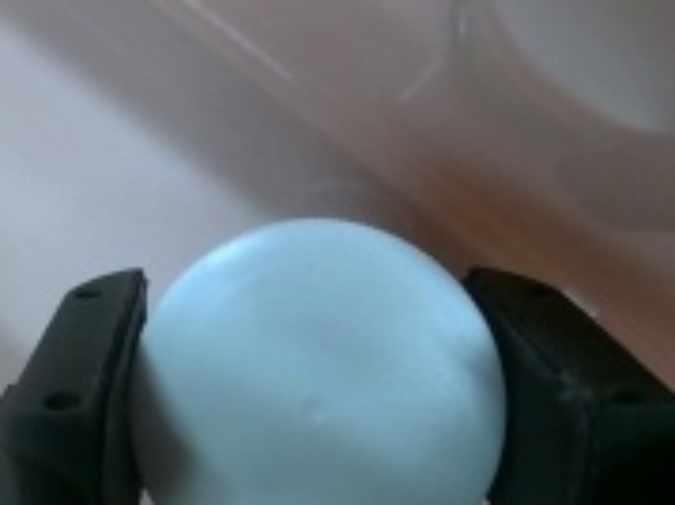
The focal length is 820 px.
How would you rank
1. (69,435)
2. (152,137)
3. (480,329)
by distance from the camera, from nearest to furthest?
1. (69,435)
2. (480,329)
3. (152,137)

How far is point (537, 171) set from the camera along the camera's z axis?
144 millimetres

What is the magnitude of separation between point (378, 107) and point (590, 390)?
7.6 cm

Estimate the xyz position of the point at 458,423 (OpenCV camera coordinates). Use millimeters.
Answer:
(12, 18, 86)

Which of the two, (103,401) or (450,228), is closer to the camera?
(103,401)

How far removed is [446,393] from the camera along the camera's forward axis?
0.086 metres

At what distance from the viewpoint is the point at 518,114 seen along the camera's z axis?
0.469 feet

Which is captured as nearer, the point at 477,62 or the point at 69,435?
the point at 69,435

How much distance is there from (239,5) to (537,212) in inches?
2.42

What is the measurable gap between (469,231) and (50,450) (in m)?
0.091

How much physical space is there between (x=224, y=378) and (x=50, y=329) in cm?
2.0

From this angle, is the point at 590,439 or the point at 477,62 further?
the point at 477,62

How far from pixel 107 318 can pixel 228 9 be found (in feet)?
0.230

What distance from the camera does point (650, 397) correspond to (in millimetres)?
77

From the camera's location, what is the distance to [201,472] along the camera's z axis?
0.274 feet

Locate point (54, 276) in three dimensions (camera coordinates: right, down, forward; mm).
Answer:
(-51, 4, 142)

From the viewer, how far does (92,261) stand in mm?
142

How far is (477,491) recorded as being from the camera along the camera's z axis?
0.087 metres

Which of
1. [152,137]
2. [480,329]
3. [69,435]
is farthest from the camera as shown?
[152,137]

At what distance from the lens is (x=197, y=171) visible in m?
0.141

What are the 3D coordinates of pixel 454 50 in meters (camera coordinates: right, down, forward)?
(0.019, -0.033, 0.141)

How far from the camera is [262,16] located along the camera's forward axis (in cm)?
13.9
